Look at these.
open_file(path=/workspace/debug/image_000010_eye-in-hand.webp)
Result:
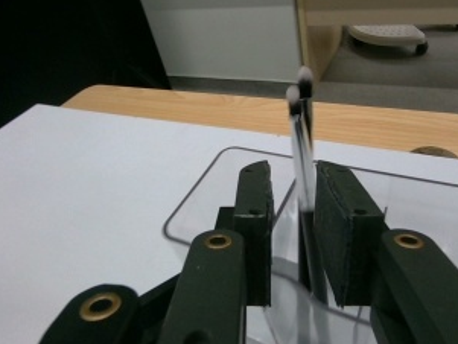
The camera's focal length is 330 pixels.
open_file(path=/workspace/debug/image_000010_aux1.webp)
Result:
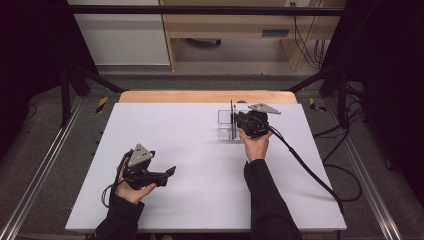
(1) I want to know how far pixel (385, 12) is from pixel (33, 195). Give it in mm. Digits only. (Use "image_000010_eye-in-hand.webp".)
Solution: 1232
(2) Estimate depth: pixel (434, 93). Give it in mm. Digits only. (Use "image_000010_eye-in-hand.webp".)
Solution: 1289
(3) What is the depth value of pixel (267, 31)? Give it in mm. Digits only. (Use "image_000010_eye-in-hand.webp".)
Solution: 1356
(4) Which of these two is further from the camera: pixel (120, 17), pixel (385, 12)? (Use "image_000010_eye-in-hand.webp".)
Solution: pixel (120, 17)
